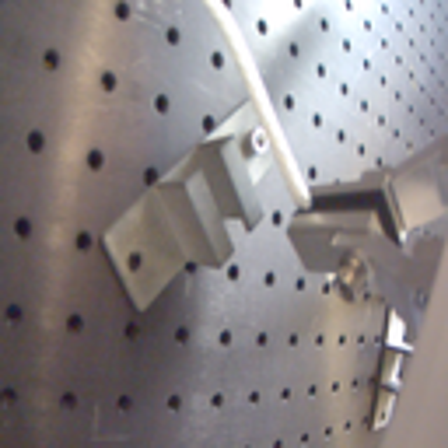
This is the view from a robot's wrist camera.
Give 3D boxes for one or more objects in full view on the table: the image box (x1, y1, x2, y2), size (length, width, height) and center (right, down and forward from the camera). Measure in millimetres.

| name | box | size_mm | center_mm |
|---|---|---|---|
| gray metal bracket | [102, 105, 273, 312] | [89, 31, 29] | [-6, -9, 155] |

